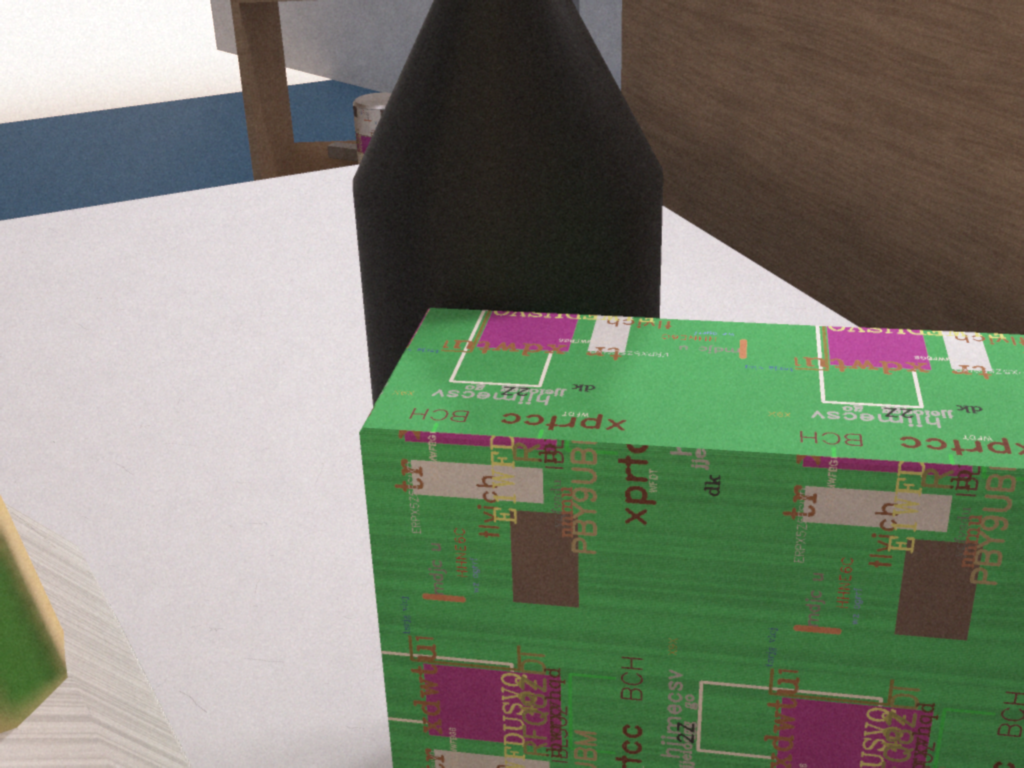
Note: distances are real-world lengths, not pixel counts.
* **Euclidean distance point (688, 345) to point (694, 126):** 0.830 meters
* **point (380, 750) distance from viewpoint:** 0.484 meters
* **point (403, 207)-point (681, 306) closer to camera:** point (403, 207)
